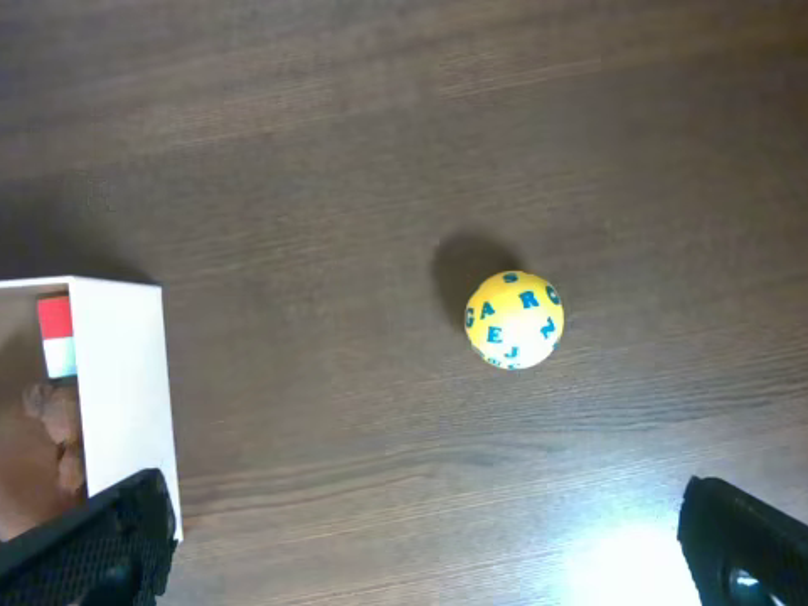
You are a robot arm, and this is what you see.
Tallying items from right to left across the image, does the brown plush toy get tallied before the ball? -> no
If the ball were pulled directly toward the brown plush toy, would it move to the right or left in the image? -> left
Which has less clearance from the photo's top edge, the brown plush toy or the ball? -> the ball
